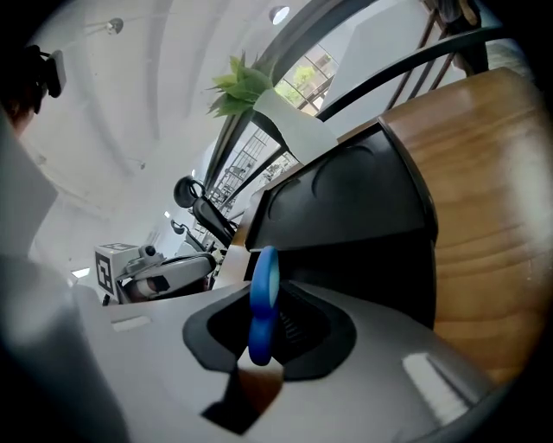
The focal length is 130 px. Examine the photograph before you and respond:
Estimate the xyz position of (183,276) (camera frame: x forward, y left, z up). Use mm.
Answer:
(127, 103, -69)

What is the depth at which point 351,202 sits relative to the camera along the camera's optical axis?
0.382ft

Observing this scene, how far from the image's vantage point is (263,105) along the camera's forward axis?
208 mm

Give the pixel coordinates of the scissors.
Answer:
(263, 275)

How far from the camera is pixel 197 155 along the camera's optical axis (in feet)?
16.135

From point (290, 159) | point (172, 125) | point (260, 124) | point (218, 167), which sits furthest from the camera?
point (290, 159)

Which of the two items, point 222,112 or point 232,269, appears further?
point 232,269

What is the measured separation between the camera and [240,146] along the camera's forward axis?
239.59 inches

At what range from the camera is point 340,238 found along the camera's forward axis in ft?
0.360

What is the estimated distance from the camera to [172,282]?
0.400ft

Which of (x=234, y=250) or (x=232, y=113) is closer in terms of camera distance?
(x=232, y=113)

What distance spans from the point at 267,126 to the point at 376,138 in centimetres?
39.4

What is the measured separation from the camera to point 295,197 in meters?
0.198

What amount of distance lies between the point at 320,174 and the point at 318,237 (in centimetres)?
9.5

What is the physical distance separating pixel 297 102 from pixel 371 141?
8.619 m

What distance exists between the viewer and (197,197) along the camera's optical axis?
772mm

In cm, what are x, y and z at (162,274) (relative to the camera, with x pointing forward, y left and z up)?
(12.0, 13.1, -6.9)

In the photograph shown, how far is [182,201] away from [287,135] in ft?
2.246
